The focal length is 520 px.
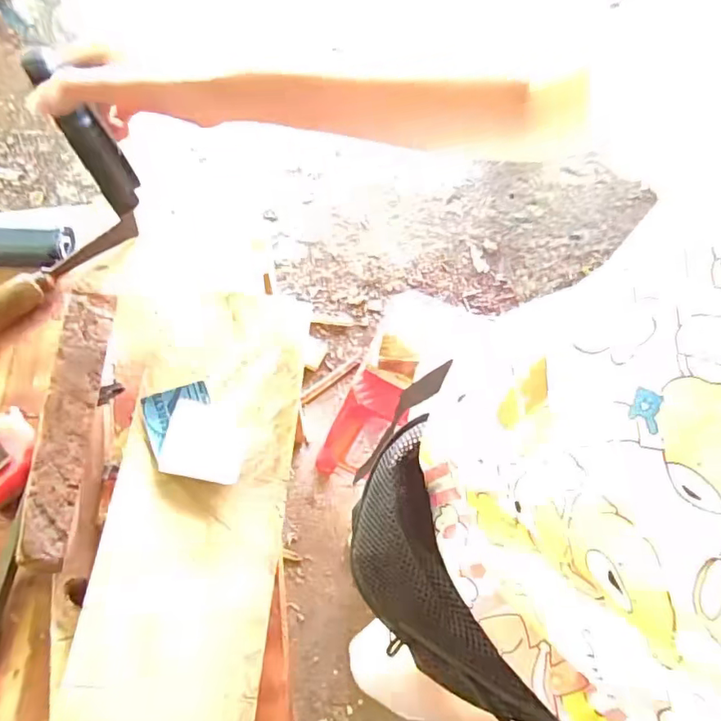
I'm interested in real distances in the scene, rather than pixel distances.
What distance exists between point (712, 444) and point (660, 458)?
18 mm

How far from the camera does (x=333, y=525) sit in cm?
128.7

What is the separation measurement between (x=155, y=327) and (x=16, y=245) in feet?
0.550

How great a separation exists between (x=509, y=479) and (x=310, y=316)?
4.060 ft

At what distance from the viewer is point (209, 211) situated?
154.1 centimetres

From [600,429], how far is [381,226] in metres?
1.424

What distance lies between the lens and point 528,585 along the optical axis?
0.973 feet

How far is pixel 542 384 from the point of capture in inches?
10.85

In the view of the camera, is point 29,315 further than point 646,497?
Yes

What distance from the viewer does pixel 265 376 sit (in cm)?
45.2

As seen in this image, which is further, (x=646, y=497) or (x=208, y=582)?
(x=208, y=582)

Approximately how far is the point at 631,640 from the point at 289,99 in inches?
14.47

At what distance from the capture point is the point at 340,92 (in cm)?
36.5

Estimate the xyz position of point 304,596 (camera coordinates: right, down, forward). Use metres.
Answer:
(-0.136, 0.553, 1.218)

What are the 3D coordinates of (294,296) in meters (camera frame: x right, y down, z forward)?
(-0.197, -0.185, 1.500)

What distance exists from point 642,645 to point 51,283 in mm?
529

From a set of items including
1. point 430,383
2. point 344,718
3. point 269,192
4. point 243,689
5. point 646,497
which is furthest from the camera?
point 269,192

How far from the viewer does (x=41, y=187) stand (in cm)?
160.5

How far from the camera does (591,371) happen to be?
23.7cm

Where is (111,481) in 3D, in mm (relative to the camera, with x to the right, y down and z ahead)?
(-196, 95, 397)

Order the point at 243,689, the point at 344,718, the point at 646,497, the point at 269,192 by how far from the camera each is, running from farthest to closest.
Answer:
the point at 269,192 > the point at 344,718 > the point at 243,689 > the point at 646,497

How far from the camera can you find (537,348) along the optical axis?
0.284 meters
